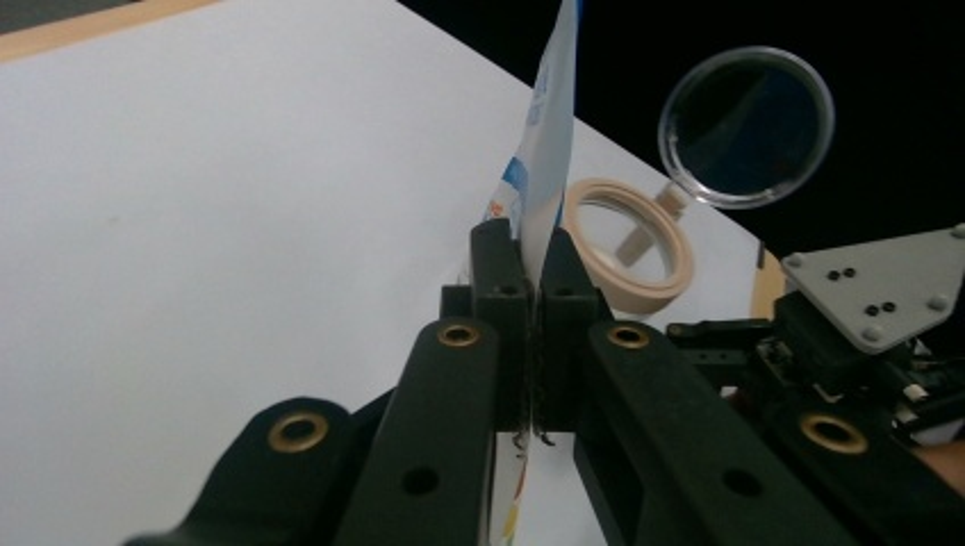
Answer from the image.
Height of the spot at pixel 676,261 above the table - 9.1 centimeters
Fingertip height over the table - 16.7 centimeters
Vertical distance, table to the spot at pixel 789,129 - 15.7 centimeters
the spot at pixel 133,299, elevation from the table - 0.0 centimeters
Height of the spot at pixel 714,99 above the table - 14.6 centimeters
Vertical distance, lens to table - 24.8 centimeters
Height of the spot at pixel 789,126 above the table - 15.8 centimeters
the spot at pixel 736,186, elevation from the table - 12.3 centimeters
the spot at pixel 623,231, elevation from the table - 8.0 centimeters
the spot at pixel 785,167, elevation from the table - 14.4 centimeters
